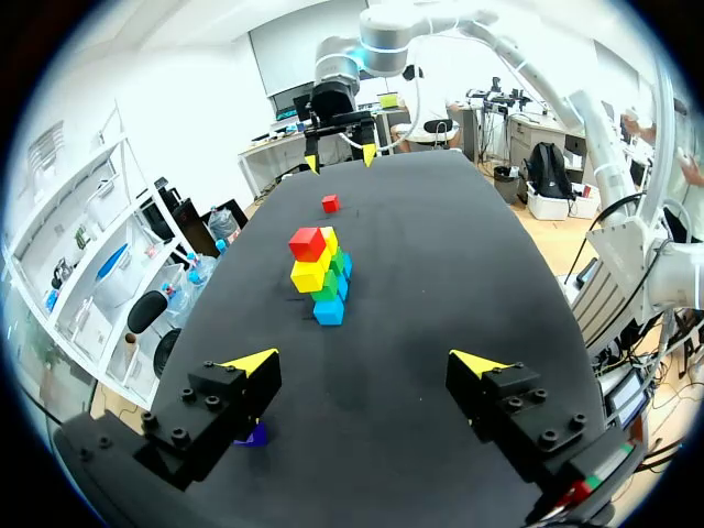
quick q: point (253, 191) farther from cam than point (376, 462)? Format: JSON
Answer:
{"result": true}
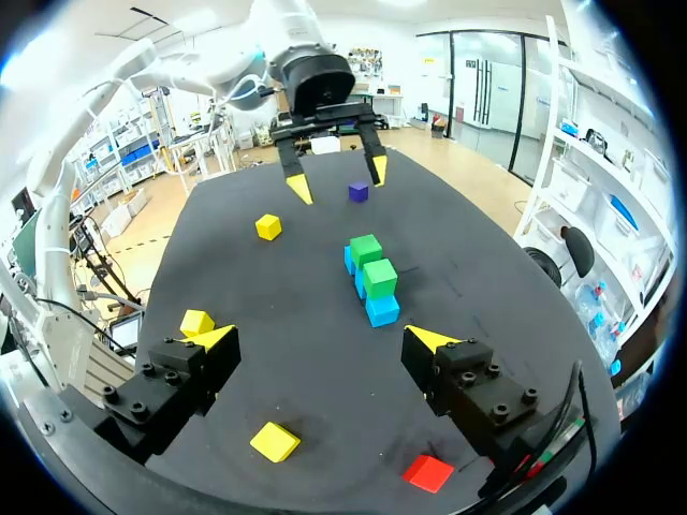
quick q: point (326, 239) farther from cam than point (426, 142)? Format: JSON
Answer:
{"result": false}
